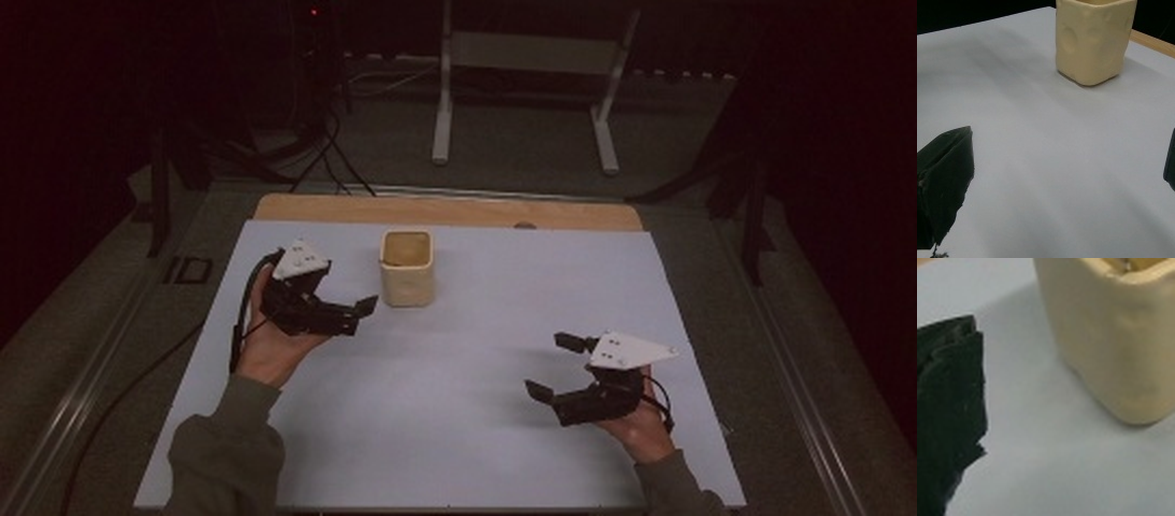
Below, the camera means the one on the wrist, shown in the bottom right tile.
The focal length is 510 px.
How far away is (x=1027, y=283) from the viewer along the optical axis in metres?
0.336

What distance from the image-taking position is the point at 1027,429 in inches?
10.87

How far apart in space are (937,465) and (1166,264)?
4.84 inches

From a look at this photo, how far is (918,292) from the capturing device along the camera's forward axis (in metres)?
0.346

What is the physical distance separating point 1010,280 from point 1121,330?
159mm

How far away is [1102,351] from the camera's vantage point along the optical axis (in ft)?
0.727

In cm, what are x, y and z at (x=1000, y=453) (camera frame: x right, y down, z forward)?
(-2.0, 3.2, 27.1)

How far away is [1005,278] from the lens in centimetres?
34.1

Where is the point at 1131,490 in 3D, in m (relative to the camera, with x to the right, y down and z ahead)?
(0.041, 0.049, 0.248)

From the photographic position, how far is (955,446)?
8.6cm

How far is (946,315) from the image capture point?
0.331 metres

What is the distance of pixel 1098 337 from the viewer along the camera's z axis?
217 millimetres

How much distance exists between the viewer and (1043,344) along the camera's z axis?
30.5cm

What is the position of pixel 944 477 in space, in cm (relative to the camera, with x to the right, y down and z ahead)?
(-1.4, 1.3, 8.3)
